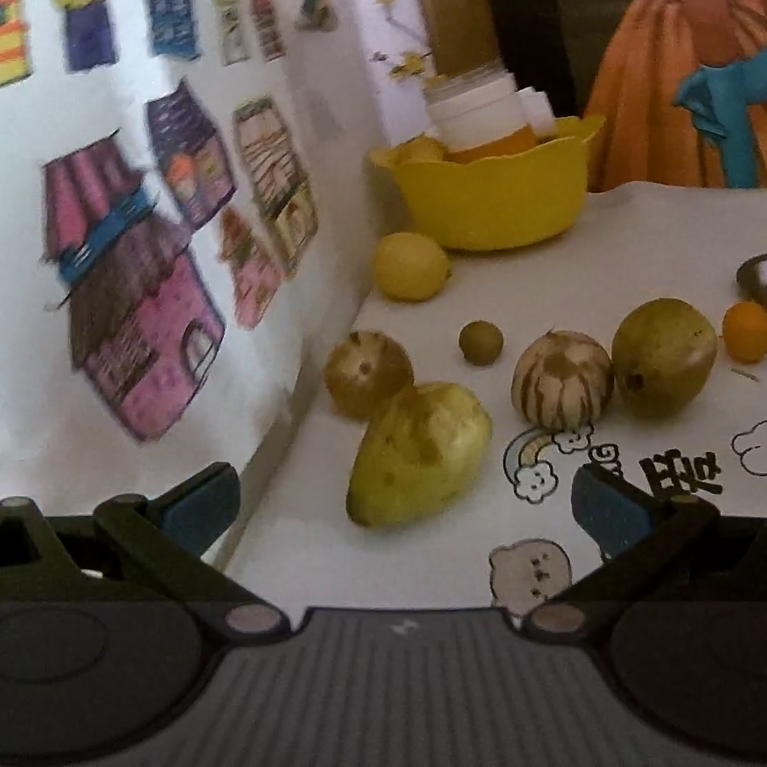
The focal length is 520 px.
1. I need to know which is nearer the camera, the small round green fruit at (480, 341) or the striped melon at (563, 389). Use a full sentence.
In this photo, of the small round green fruit at (480, 341) and the striped melon at (563, 389), the one closer to the camera is the striped melon.
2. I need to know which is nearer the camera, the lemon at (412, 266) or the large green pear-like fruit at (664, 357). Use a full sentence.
In this photo, of the lemon at (412, 266) and the large green pear-like fruit at (664, 357), the one closer to the camera is the large green pear-like fruit.
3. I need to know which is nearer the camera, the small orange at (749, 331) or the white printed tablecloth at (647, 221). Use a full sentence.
In this photo, of the small orange at (749, 331) and the white printed tablecloth at (647, 221), the one closer to the camera is the small orange.
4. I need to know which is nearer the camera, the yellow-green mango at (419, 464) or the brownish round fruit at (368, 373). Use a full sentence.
In this photo, of the yellow-green mango at (419, 464) and the brownish round fruit at (368, 373), the one closer to the camera is the yellow-green mango.
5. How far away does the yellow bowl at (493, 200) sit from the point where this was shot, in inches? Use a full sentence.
The yellow bowl at (493, 200) lies at roughly 16.0 in from the camera.
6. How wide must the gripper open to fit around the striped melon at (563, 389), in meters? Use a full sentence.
A grasp on the striped melon at (563, 389) requires a jaw opening of about 0.049 m.
